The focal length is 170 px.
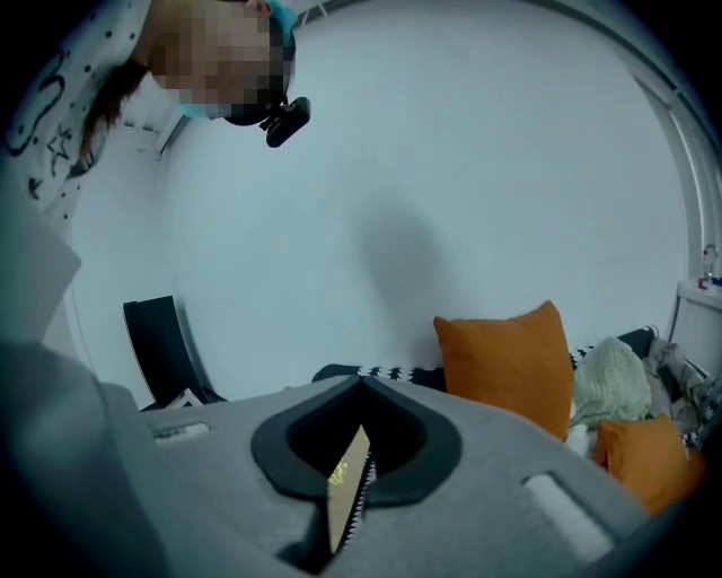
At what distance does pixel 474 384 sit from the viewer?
0.883 ft

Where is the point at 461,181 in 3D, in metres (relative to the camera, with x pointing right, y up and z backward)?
(0.257, 0.286, -0.364)

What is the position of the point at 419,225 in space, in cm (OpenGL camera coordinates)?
(14.6, 17.2, -42.0)

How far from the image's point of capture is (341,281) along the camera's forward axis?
1.671 feet

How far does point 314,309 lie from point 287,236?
267mm

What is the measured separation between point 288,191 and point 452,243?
0.54m

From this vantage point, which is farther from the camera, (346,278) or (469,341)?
(346,278)

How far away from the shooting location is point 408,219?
425 millimetres

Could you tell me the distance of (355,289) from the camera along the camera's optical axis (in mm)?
501

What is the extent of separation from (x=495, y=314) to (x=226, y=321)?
3.650ft

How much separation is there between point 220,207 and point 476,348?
1.09m

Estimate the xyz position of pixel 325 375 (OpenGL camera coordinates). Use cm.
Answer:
(-12.8, -28.6, -53.6)

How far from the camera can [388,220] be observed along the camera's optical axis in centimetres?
44.0

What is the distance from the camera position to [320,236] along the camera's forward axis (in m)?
0.50

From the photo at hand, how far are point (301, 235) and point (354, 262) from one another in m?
0.20

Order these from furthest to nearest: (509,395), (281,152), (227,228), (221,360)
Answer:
1. (221,360)
2. (227,228)
3. (281,152)
4. (509,395)

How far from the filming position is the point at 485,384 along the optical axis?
0.26 m

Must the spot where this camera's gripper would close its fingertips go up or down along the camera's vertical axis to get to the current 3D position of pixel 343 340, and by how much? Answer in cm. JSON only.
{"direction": "down", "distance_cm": 10.9}

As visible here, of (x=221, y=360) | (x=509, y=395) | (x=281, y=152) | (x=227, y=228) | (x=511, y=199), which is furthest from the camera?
(x=221, y=360)

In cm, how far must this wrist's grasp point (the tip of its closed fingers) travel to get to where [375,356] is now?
44.4

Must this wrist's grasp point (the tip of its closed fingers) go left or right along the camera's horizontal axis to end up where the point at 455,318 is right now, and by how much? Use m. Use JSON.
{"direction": "right", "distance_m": 0.259}

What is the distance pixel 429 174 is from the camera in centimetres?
38.5

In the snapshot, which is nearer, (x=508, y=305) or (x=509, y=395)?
(x=509, y=395)

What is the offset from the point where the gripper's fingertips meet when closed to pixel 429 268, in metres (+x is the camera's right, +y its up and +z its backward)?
(0.181, 0.113, -0.326)

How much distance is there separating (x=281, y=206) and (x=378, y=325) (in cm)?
51.8

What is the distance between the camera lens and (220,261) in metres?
0.67

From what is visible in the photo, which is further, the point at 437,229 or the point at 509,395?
the point at 437,229
